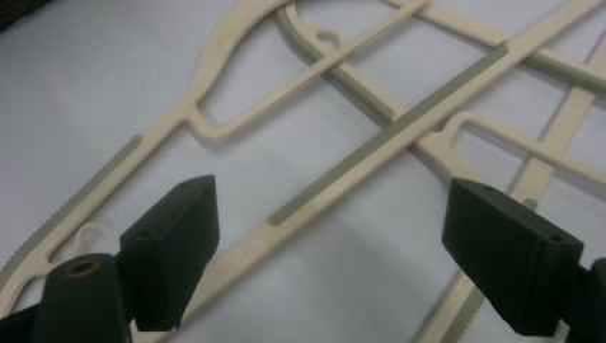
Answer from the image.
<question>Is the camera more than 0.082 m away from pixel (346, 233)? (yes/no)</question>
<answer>Yes.</answer>
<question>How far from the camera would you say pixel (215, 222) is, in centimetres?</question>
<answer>9.3 cm.</answer>
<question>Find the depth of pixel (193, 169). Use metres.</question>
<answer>0.155 m.</answer>
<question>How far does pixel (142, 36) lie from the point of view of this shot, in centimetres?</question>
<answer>18.7 cm.</answer>
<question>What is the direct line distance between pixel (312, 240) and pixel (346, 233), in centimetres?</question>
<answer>1.6 cm.</answer>
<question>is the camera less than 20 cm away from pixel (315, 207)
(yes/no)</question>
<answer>Yes.</answer>
